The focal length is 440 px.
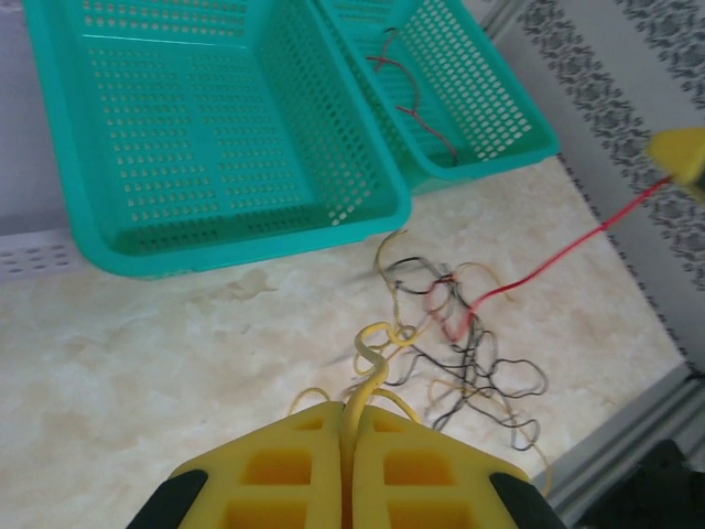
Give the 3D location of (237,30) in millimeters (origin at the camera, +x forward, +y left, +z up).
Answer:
(509, 127, 281)

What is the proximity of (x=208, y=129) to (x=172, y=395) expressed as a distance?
0.271 metres

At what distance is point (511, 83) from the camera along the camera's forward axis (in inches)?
22.33

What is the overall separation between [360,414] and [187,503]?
3.5 cm

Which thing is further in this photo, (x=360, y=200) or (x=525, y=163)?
(x=525, y=163)

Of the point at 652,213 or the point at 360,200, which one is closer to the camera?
the point at 360,200

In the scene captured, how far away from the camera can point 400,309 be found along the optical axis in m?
0.463

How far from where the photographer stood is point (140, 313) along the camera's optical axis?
0.353 meters

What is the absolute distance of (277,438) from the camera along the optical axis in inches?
2.93

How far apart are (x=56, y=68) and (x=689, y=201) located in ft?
2.657

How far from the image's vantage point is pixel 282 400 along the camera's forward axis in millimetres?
371

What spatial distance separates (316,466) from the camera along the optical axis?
0.217ft

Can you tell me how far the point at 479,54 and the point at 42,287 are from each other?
1.904ft

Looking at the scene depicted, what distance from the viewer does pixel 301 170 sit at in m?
0.478

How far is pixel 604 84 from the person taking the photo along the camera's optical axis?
2.364 feet

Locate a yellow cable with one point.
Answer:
(373, 353)

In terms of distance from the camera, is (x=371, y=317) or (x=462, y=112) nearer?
(x=371, y=317)

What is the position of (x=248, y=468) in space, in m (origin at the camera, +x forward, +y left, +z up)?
(0.068, 0.015, -0.032)
